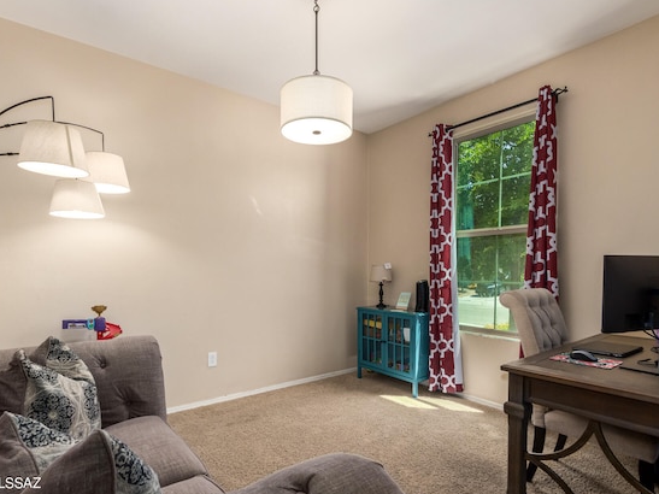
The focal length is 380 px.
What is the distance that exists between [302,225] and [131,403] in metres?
2.40

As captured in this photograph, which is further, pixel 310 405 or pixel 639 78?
pixel 310 405

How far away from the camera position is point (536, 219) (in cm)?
281

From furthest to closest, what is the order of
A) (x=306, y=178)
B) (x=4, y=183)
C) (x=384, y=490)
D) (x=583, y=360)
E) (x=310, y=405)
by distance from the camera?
1. (x=306, y=178)
2. (x=310, y=405)
3. (x=4, y=183)
4. (x=583, y=360)
5. (x=384, y=490)

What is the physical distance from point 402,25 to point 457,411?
286cm

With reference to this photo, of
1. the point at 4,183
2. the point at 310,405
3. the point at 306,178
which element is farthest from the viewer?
the point at 306,178

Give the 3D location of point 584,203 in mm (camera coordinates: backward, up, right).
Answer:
(-2689, 308, 1786)

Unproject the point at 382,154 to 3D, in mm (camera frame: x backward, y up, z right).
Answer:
(-4233, 1023, 586)

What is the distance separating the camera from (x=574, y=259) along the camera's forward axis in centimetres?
273

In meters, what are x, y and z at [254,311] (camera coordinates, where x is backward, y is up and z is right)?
(-3.49, -0.59, -0.69)

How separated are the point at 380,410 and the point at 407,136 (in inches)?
104

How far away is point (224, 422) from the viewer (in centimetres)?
281

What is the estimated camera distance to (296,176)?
3806 millimetres

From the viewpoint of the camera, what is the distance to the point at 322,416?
2.93m

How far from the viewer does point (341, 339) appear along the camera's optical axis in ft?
13.6

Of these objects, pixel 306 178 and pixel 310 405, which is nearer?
pixel 310 405

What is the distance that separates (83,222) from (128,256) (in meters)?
0.37

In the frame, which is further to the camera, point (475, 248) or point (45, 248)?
point (475, 248)

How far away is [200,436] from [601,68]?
371cm

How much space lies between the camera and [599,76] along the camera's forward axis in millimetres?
2635

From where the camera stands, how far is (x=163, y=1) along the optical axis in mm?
2225

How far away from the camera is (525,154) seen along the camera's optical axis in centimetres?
307

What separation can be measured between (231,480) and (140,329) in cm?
138
